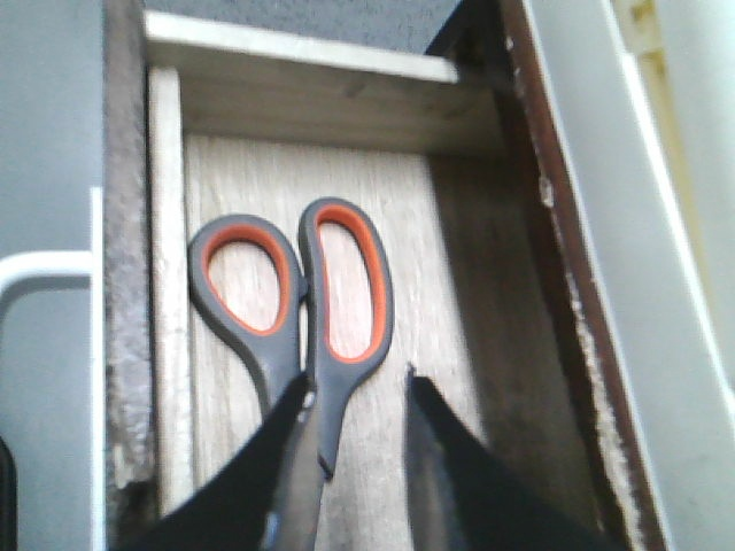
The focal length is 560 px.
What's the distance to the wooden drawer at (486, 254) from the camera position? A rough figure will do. I'd say 26 centimeters.
